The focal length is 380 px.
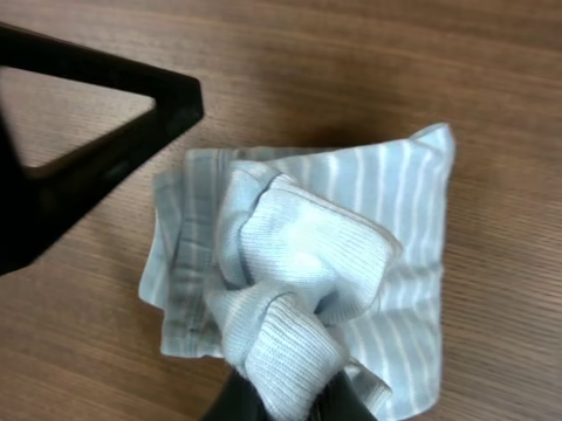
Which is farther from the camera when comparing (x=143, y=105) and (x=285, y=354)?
(x=143, y=105)

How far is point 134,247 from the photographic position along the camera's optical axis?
222 millimetres

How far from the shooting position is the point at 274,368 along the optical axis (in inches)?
2.78

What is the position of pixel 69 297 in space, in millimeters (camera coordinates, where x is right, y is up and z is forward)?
(-127, -53, 232)

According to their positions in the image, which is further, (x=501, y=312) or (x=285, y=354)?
(x=501, y=312)

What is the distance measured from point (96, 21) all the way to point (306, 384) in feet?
0.788

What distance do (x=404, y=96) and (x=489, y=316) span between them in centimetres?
11.7

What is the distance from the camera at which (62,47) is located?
0.102 metres

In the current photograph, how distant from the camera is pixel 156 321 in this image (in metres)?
0.220

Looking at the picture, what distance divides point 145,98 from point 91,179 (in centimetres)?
11.7

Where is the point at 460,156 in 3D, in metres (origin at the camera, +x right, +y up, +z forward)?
(0.089, 0.027, 0.183)

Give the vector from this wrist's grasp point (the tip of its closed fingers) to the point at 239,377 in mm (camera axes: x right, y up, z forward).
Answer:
(-11, 5, -27)

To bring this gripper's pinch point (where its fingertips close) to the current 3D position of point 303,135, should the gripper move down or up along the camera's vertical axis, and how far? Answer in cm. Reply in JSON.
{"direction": "up", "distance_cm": 7.4}

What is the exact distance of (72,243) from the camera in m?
0.231

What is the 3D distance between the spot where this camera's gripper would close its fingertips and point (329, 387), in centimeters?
3.1

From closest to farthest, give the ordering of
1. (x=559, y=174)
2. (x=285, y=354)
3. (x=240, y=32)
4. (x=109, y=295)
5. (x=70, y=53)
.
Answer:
(x=285, y=354), (x=70, y=53), (x=559, y=174), (x=240, y=32), (x=109, y=295)

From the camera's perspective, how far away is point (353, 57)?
0.193 meters

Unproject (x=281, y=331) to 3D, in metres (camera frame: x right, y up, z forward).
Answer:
(0.000, -0.025, 0.077)

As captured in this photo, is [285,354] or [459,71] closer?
[285,354]

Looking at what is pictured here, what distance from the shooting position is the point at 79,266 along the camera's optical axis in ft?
0.755

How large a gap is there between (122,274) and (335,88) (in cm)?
15.9

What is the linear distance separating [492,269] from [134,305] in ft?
0.639

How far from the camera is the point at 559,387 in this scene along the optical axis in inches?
6.93

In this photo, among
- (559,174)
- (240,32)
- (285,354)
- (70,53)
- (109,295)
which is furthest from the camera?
(109,295)

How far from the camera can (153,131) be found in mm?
130

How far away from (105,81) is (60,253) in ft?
0.520

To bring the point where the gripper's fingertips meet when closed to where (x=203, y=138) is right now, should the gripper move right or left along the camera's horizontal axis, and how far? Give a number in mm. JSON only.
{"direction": "left", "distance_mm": 46}
